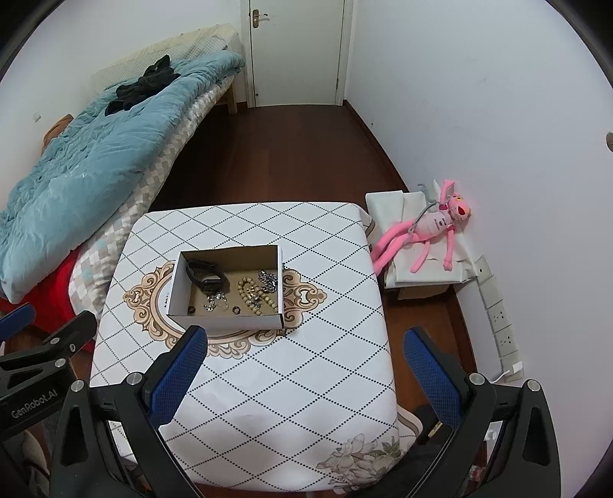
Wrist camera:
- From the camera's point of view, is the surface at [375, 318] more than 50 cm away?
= No
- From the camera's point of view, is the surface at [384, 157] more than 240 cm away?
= No
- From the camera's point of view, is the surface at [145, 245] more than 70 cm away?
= No
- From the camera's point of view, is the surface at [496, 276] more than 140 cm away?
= No
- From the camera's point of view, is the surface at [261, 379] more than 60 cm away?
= No
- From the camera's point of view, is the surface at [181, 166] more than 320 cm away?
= No
